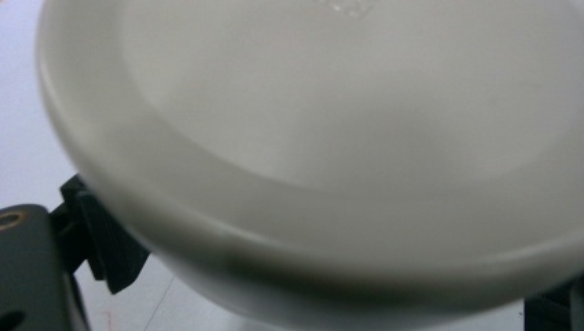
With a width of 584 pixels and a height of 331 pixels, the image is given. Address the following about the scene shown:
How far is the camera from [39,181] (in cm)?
20.7

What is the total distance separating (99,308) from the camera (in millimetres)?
170

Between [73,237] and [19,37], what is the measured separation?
1.048 feet

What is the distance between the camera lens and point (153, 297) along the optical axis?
0.173 metres

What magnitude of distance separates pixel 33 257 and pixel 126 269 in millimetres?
21

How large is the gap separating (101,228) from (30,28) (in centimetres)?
32.9

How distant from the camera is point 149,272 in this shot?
0.591ft

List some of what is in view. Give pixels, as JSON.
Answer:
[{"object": "lid", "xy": [329, 138]}]

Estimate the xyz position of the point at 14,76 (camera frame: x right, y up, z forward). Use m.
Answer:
(-0.236, 0.076, 0.254)

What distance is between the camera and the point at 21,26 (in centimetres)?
28.5

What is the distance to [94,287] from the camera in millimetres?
176

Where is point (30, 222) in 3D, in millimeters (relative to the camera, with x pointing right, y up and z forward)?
(-59, -13, 67)

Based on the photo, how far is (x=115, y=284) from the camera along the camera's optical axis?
7.5cm

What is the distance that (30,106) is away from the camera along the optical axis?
0.238 metres
